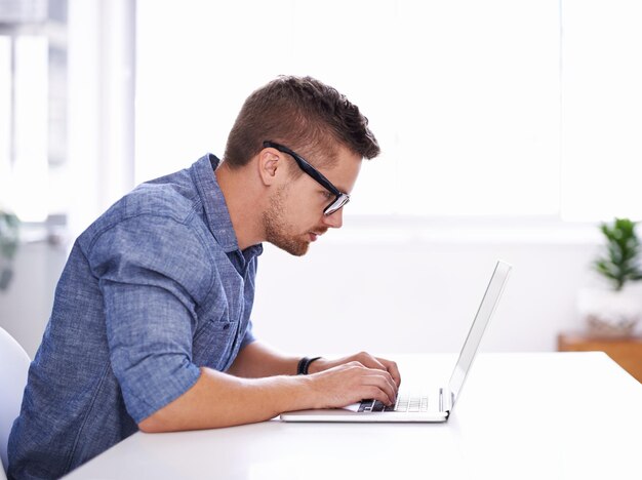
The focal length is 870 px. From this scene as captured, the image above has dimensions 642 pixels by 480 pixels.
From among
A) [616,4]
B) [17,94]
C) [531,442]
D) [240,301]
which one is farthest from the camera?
[616,4]

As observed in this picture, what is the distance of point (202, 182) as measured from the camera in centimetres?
158

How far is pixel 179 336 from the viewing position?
1.29 meters

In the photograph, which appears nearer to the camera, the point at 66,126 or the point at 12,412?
the point at 12,412

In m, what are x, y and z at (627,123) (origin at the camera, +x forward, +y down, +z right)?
(4.14, -0.56, 1.46)

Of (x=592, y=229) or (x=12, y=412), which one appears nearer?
(x=12, y=412)

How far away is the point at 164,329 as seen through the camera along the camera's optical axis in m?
1.27

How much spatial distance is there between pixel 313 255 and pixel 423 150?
29.6 inches

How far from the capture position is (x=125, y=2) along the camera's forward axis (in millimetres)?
4277

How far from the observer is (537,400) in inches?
60.6

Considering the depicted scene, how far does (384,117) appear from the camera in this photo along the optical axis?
13.9 ft

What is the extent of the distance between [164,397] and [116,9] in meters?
3.32

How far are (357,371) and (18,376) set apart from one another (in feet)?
2.09

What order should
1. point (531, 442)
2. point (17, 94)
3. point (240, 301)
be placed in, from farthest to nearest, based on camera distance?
point (17, 94)
point (240, 301)
point (531, 442)

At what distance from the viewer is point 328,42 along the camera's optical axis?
13.9 ft

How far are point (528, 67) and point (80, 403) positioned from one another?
10.6 ft

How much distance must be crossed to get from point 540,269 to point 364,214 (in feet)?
2.90

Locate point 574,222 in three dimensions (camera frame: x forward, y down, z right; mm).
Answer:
(4180, -86, 1223)

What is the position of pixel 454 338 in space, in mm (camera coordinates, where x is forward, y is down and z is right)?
(4102, 468, 633)

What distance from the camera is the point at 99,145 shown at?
4191 millimetres

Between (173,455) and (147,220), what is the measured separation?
39cm

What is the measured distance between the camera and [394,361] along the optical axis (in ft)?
5.90

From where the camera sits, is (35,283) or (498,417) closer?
(498,417)
